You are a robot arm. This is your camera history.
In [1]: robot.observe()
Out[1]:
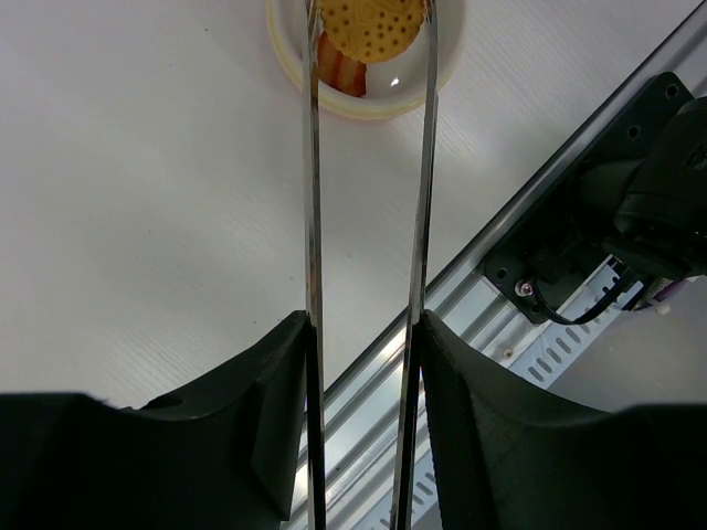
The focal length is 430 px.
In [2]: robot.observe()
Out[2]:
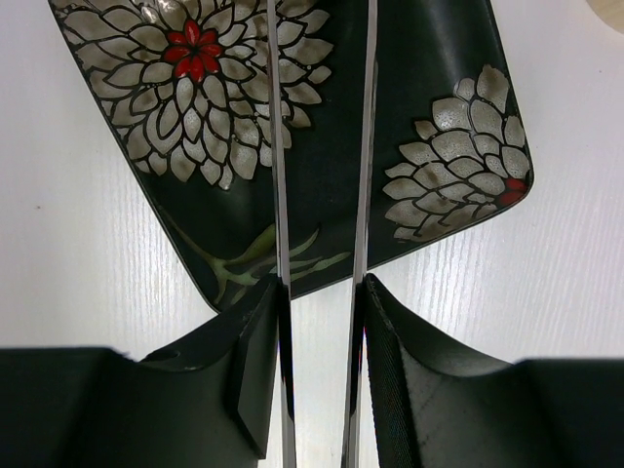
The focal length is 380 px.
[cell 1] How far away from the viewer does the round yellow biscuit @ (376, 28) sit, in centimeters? From where the picture was taken, the round yellow biscuit @ (376, 28) is about 19.6cm away.
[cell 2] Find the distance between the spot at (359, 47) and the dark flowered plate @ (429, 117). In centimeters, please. The 3D distance between the spot at (359, 47) and the dark flowered plate @ (429, 117) comes to 5.2cm.
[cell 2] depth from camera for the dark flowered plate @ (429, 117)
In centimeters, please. As far as I can tell, the dark flowered plate @ (429, 117) is 20.5cm from the camera.
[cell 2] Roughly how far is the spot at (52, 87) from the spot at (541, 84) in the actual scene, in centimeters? Measured point to point, the spot at (52, 87) and the spot at (541, 84) are 27.2cm apart.
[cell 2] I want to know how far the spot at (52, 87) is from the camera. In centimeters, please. The spot at (52, 87) lies at roughly 20.8cm from the camera.
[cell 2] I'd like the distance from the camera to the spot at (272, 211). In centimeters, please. The distance from the camera to the spot at (272, 211) is 21.7cm.
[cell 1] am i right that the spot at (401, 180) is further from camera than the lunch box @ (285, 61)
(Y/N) Y
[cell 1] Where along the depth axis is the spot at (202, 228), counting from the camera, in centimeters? The distance from the camera to the spot at (202, 228) is 29.5cm.
